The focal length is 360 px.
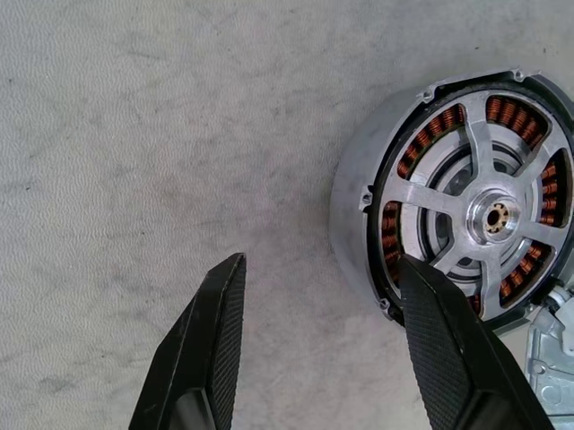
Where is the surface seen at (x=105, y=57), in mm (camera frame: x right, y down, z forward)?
(-55, -49, 109)

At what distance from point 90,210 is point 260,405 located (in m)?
0.101

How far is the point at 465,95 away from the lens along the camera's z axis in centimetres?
11.8

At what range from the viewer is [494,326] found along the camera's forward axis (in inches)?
5.54

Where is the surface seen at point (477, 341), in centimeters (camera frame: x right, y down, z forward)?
(3.8, 2.5, 6.8)

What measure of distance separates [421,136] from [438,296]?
0.201 ft

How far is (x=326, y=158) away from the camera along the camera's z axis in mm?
137

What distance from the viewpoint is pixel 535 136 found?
0.130m

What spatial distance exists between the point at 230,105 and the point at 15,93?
0.063m

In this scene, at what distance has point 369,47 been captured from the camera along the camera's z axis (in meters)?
0.134

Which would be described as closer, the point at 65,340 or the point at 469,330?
the point at 469,330

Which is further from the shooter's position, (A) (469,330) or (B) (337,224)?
(B) (337,224)

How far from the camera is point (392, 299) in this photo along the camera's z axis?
12.4cm

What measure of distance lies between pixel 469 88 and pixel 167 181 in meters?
0.108

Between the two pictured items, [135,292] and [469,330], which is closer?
[469,330]

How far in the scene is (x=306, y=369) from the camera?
150 mm

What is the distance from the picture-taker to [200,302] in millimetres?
77

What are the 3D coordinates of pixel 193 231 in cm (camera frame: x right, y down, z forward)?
(-3.2, 0.6, 12.6)

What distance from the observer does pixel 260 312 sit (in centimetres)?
13.9

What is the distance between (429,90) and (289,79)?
4.8 centimetres

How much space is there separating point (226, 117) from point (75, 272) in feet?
0.238
